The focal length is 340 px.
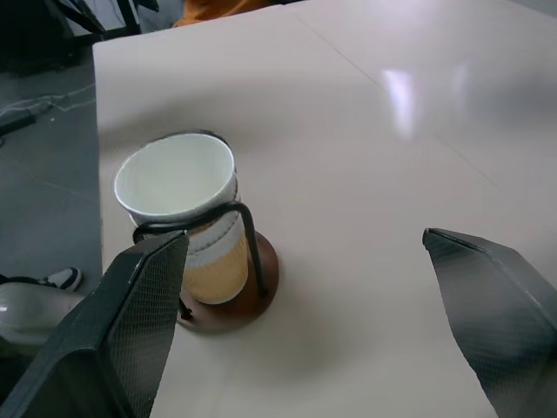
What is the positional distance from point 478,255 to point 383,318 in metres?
0.203

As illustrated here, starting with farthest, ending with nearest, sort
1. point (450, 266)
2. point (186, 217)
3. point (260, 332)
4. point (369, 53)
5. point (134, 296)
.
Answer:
point (369, 53) > point (260, 332) > point (186, 217) > point (450, 266) > point (134, 296)

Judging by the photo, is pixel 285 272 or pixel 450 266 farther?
pixel 285 272

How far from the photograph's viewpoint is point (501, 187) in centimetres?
33.9

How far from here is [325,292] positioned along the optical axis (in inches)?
11.11

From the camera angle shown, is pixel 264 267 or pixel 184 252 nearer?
pixel 184 252

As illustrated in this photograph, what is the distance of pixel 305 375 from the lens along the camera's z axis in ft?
0.788

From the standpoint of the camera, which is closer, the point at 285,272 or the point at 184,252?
the point at 184,252

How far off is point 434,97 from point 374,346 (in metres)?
0.344

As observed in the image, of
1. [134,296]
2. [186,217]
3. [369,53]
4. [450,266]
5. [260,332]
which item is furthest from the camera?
[369,53]

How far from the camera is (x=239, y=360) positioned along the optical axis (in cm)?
25.1

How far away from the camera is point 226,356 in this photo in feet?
0.829

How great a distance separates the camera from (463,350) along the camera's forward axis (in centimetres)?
8.3

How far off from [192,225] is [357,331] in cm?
15.2

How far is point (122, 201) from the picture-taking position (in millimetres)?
193

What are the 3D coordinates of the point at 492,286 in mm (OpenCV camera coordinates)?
(46, 16, 73)

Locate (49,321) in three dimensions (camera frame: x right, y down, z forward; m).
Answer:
(-0.288, 0.142, 0.431)

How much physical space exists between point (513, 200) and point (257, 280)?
0.259 m

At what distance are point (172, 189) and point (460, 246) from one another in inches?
6.68

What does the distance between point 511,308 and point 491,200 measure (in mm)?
311

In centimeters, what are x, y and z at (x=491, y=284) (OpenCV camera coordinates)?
(4.6, 1.6, 7.3)

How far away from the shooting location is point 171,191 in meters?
0.212

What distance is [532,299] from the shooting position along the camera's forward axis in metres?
0.063
